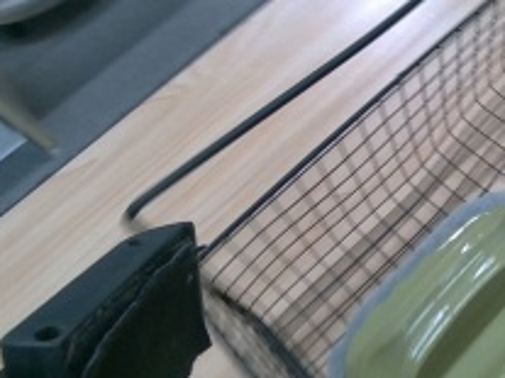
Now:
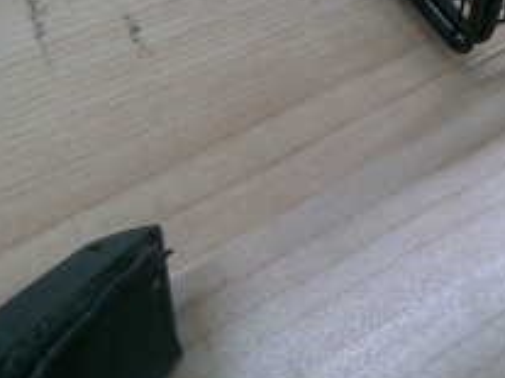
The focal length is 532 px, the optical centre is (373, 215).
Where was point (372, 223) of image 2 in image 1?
out of view
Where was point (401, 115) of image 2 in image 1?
out of view
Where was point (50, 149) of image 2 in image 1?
out of view
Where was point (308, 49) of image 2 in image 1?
out of view
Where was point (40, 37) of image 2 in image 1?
out of view
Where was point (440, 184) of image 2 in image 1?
out of view
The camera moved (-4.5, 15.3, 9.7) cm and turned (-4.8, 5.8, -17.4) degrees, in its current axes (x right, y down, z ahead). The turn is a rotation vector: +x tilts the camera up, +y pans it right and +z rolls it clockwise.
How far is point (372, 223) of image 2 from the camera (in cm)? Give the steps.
In image 1: out of view, so can't triangulate
Depth ≈ 10.8 cm
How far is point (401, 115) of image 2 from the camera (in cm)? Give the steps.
In image 1: out of view, so can't triangulate
Depth ≈ 12.0 cm
